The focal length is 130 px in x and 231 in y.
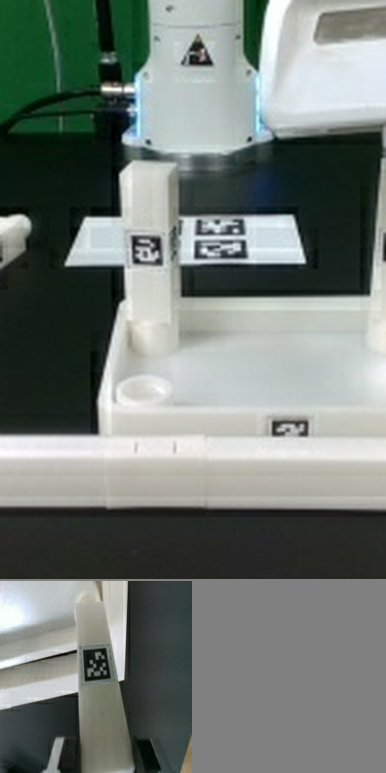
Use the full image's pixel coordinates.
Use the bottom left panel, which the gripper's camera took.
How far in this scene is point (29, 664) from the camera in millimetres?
209

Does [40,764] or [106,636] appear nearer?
[106,636]

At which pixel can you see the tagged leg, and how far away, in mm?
(98,675), 89 mm

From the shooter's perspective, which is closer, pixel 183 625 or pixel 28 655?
pixel 28 655

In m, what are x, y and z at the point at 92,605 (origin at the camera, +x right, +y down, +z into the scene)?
(-0.004, -0.033, 0.113)

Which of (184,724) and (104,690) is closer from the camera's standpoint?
(104,690)

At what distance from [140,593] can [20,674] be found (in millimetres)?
186

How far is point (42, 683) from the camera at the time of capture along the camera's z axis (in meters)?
0.194

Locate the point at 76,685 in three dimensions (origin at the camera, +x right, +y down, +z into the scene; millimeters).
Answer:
(-31, 8, 200)

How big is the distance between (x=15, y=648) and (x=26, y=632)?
0.020m

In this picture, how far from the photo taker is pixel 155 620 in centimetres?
20.7

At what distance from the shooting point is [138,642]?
0.714ft

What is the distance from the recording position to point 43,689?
19.8 centimetres

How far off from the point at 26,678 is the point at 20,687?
0.035 ft

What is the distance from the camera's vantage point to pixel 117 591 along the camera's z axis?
15.7 centimetres

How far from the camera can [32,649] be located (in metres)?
0.181

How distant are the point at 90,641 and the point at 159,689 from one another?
0.207 meters

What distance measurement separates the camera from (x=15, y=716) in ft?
0.836
